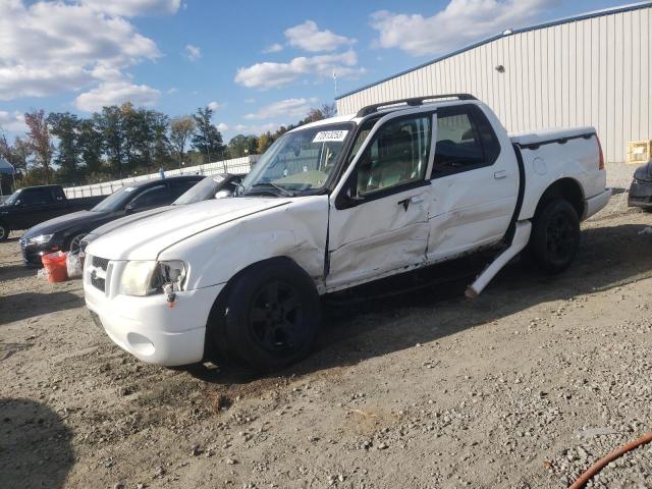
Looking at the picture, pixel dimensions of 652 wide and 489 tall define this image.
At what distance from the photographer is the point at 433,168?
4.75 m

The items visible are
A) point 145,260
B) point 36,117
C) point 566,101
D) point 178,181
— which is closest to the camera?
point 145,260

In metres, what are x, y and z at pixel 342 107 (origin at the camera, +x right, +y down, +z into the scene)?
(0.93, -7.61, 29.28)

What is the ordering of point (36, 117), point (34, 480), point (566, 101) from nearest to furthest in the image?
point (34, 480)
point (566, 101)
point (36, 117)

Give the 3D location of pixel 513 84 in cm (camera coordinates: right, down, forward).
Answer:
(703, -600, 1973)

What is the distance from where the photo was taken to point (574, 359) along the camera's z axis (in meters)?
3.66

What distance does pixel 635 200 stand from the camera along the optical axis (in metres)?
8.27

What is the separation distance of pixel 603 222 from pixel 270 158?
6096 mm

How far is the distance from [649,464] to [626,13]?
57.5ft

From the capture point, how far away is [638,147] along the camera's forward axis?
16.3m

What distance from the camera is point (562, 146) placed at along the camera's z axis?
18.9 ft

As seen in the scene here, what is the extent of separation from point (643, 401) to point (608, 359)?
62cm

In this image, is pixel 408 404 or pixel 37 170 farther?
pixel 37 170

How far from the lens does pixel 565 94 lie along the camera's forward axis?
18234 mm

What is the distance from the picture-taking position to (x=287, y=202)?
412cm

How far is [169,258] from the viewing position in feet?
11.5

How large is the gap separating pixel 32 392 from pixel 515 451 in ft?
11.6

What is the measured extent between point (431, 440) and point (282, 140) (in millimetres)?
3450

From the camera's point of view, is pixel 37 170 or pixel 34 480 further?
pixel 37 170

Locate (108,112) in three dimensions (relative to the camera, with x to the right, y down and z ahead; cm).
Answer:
(-3134, -1901, 7600)

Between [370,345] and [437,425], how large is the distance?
4.43 feet

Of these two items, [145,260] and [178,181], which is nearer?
[145,260]

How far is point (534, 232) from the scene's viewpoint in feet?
18.2
